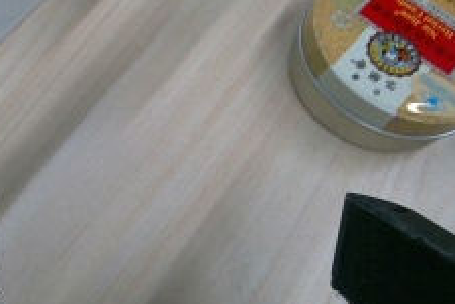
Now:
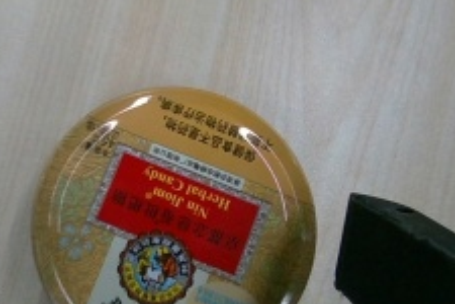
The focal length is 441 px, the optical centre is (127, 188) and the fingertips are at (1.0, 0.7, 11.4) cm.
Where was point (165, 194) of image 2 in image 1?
[408, 16]
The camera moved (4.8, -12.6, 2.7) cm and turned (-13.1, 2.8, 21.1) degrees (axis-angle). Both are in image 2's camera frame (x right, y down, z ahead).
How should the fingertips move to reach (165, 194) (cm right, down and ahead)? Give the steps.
In image 1: (408, 16)
Lens distortion: small
Without the rotation = (408, 16) rotated by (13.1, -2.8, -21.1) degrees = (310, -208)
Parallax in y = -208 - 194 = -402 px
Pixels from centre = -208 - 188 = -396 px
Depth = (focal length * move down - pixels from centre * move ahead) / parallax = (441 * (-12.6) - (-396) * 2.7) / (-402) = (-5556.6 - (-1069.2)) / (-402) = -4487.4 / (-402) = 11.2 cm
Right of the camera = (x - centre x) * depth / focal length = (165 - 127) * 11.2 / 441 = 1.0 cm
Down from the camera = (y - centre y) * depth / focal length = (194 - 188) * 11.2 / 441 = 0.2 cm
From the fingertips = (right, down, depth) - fingertips = (1.0, 0.2, 11.2) - (1.0, 0.7, 11.4) = (0.0, -0.5, -0.2) cm
Would closing now pinch that exact spot? yes
